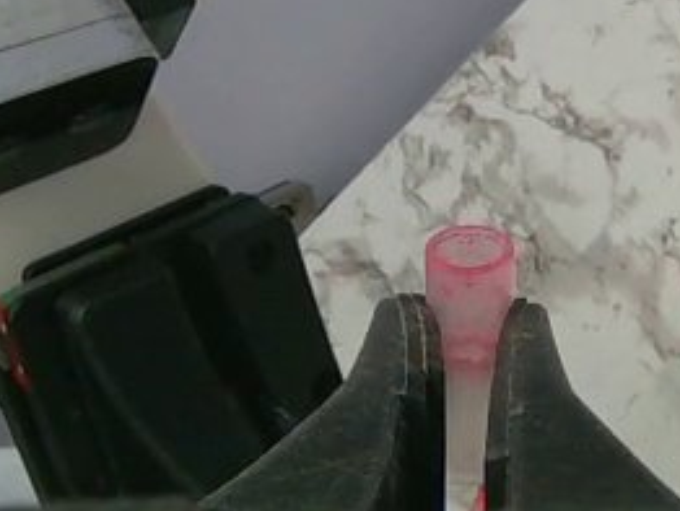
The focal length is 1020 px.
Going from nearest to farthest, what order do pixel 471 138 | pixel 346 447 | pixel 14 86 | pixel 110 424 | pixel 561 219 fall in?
pixel 346 447
pixel 14 86
pixel 110 424
pixel 561 219
pixel 471 138

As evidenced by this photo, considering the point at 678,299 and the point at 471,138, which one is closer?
the point at 678,299

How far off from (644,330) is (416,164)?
244 mm

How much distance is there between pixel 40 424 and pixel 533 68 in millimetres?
491

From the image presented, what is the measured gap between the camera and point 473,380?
0.473ft

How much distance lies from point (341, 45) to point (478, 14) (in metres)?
0.11

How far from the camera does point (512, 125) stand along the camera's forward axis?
641 millimetres

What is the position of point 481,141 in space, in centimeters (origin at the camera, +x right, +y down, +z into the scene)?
(9.2, -7.4, 65.6)

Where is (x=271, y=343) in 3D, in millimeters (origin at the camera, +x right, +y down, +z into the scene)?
(-14, 19, 229)

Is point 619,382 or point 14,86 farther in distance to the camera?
point 619,382

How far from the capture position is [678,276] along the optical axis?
1.615 feet

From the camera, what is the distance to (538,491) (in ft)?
0.26

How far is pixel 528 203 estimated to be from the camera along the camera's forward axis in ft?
1.96

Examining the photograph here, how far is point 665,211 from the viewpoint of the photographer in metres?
0.52

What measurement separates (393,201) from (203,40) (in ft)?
0.55

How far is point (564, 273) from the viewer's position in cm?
54.8

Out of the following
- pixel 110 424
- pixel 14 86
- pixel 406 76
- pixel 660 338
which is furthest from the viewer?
pixel 406 76

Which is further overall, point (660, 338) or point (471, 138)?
point (471, 138)

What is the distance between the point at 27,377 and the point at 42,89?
6.2 cm

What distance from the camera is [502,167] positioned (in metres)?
0.63

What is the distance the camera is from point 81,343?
211 millimetres

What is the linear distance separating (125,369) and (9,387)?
0.099ft

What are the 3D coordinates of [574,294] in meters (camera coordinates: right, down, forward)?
(0.126, 0.021, 0.536)
